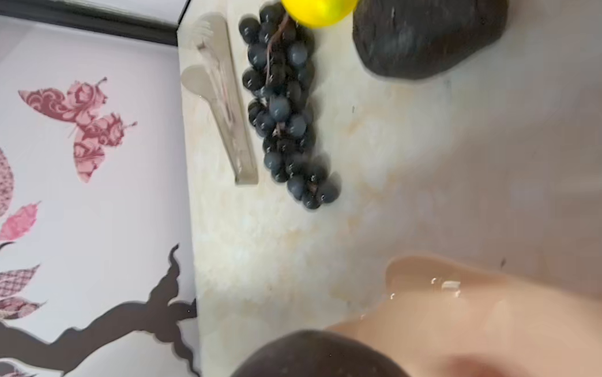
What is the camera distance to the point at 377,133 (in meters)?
0.29

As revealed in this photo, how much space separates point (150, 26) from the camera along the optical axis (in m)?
0.78

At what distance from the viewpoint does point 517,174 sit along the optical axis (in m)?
0.21

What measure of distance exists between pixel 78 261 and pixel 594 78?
0.72 metres

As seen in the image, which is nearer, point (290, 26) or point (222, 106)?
point (290, 26)

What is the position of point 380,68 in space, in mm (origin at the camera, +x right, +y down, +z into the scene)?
(45, -64, 229)

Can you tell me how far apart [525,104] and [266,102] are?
0.711 ft

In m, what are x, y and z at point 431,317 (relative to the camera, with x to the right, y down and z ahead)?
(0.068, 0.064, 0.203)

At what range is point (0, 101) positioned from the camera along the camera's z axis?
63.8 cm

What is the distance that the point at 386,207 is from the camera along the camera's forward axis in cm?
28.7

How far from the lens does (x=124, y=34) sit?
75.1cm

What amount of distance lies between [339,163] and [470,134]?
0.401ft

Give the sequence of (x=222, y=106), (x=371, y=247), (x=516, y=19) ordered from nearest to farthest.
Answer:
(x=516, y=19) → (x=371, y=247) → (x=222, y=106)

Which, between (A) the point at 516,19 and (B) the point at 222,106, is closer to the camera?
(A) the point at 516,19

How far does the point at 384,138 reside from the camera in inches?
11.38

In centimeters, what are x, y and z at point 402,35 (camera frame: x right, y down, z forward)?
(5.2, -7.3, 20.8)

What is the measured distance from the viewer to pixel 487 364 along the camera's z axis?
0.20 meters

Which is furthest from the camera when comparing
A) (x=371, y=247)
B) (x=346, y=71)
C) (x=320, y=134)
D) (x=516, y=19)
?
(x=320, y=134)

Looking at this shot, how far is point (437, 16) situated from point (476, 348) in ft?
0.52

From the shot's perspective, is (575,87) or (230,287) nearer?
(575,87)

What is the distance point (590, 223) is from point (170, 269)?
2.240 ft

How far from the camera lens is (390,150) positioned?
0.929 feet

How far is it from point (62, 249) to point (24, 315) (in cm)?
11.1
